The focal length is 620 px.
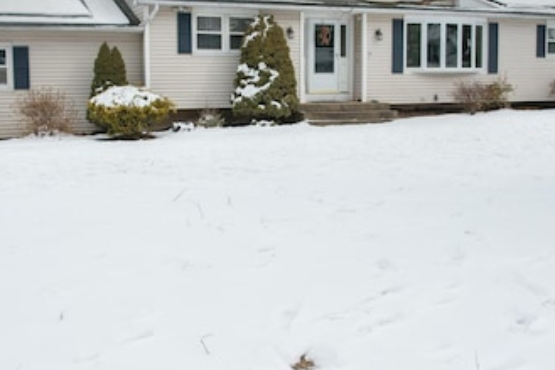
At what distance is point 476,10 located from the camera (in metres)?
17.1

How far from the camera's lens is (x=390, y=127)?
13546mm

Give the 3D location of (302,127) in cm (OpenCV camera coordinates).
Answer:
(57, -131, 1405)

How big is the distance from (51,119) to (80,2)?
3.45 metres

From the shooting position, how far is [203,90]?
1513cm

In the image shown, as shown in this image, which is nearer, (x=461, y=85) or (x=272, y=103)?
(x=272, y=103)

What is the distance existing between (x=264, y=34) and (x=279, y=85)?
1.29m

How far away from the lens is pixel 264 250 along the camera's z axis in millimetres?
4551

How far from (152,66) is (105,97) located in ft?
6.51

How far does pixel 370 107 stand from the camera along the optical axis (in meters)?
15.9

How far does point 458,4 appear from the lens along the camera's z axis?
1733 centimetres

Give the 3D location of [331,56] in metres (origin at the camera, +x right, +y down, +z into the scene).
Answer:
(1.43, -3.41, 16.39)

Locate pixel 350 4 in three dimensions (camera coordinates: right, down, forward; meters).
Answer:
(1.83, -4.58, 15.59)

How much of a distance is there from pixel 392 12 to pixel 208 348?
14712 millimetres

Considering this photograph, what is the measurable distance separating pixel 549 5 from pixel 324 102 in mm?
7797

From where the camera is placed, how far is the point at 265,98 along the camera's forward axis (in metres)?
14.5

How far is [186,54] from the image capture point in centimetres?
1484

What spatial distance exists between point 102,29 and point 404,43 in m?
7.98

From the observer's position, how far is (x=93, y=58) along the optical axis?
47.3 feet
